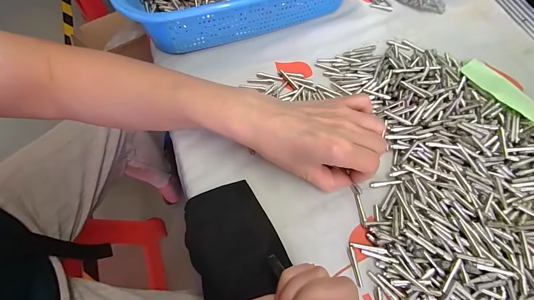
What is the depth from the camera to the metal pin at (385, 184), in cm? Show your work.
Opposite edges: (369, 185), (402, 182)
Actual span across the line of sight ≈ 3.0 cm
Span in the image = √((402 - 369)² + (185 - 182)²) = 33 px
Focal length ≈ 270 px
Distance from the camera = focal length · actual span / span in the image = 270 · 3.0 / 33 = 24.5 cm
